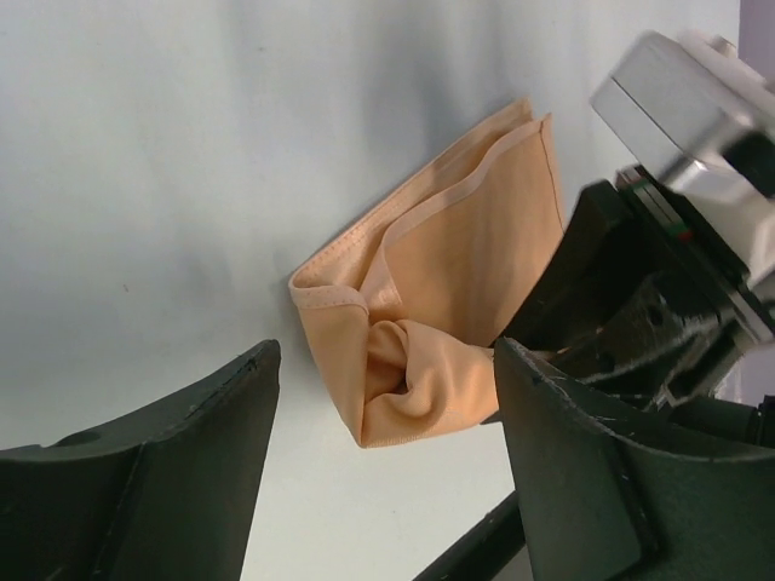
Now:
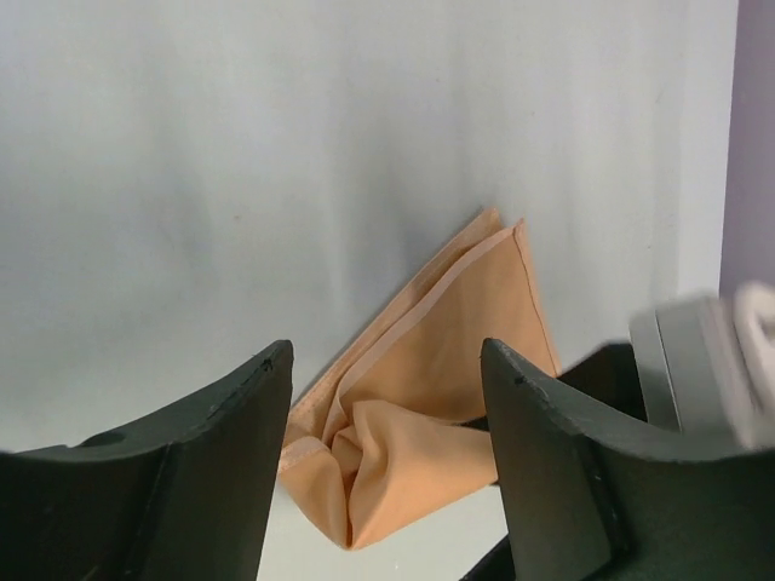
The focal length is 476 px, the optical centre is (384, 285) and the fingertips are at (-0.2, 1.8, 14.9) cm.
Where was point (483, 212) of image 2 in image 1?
[515, 101]
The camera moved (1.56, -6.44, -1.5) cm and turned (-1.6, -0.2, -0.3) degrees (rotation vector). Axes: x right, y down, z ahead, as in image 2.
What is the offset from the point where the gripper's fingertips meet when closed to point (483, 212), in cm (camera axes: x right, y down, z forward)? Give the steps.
Same point in image 1: (515, 101)
Lens distortion: small
Corrected for the turn = (515, 101) rotated by (1.6, 0.2, 0.3) degrees = (519, 86)
Disparity in y = 86 - 212 = -126 px
Pixels from centre = 86 - 285 = -199 px
Depth = (focal length · move down - pixels from centre · move ahead) / disparity = (476 · (-6.44) - (-199) · (-1.5)) / (-126) = (-3065.44 - 298.5) / (-126) = -3363.94 / (-126) = 26.7 cm
Right of the camera = (x - centre x) · depth / focal length = (483 - 384) · 26.7 / 476 = 5.6 cm
Down from the camera = (y - centre y) · depth / focal length = (212 - 285) · 26.7 / 476 = -4.1 cm
From the fingertips = (right, down, depth) - fingertips = (5.6, -4.1, 26.7) - (-0.2, 1.8, 14.9) = (5.8, -5.9, 11.8) cm
Is that point where the fingertips would close? no
